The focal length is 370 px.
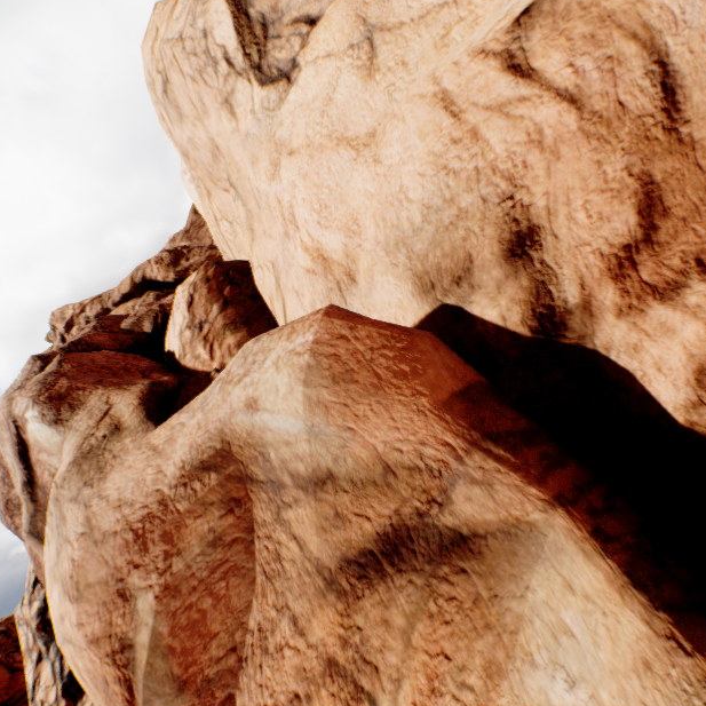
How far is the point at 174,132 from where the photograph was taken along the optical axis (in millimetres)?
10234

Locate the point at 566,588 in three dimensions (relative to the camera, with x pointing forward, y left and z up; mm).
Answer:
(2861, -1676, -1844)

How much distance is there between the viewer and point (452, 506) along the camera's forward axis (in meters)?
3.27

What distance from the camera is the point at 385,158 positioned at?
5.03 metres

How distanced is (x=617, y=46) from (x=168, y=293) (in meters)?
32.8

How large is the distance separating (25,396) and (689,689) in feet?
33.6

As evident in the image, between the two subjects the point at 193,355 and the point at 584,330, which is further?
the point at 193,355

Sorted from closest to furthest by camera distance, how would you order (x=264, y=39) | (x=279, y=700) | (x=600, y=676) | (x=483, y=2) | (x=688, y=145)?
1. (x=600, y=676)
2. (x=688, y=145)
3. (x=279, y=700)
4. (x=483, y=2)
5. (x=264, y=39)

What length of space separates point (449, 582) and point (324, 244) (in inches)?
179

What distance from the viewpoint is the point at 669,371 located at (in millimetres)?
3262

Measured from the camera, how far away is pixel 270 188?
658 cm

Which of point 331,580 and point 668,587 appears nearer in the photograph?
point 668,587

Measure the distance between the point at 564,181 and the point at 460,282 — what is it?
1.33 metres

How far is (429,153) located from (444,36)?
209 cm

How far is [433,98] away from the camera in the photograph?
4.27 m

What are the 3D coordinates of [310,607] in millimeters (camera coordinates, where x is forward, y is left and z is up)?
(3810, 436, -2623)

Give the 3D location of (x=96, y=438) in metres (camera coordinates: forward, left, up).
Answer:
(5.74, 3.98, -1.33)

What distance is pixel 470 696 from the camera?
3.04 meters

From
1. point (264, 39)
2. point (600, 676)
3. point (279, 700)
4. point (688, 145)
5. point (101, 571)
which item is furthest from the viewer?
point (264, 39)

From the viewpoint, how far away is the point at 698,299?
9.96ft

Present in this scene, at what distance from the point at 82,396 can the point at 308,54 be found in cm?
754

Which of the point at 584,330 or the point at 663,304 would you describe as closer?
the point at 663,304

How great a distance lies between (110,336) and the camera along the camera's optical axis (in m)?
11.5
